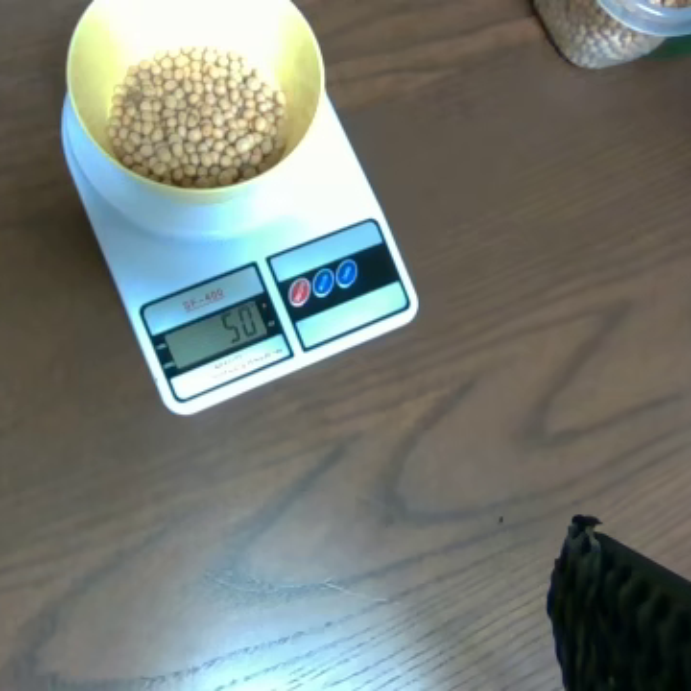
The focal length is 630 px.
Tell me how far into the scene the white scale at (256, 300) sits, measured from the camera. I need it in centimeters. Reply in plain English.
Answer:
About 33.4 cm from the camera.
How do I reposition the tool tip sideways and up or down so it's aimed at the pale yellow round bowl at (277, 37) in centimeters? Reply in plain English.
Answer:
Move the gripper 0.5 cm to the right and 7.4 cm up.
What is the remaining forward travel for the fingers to reach the pale yellow round bowl at (277, 37) in centimeters? Reply in plain English.
Answer:
27.8 cm in the pointing direction.
How far to the side of the end effector does the white scale at (256, 300) lie in centimeters? Reply in plain English.
Answer:
It comes to 0.6 cm to the left.
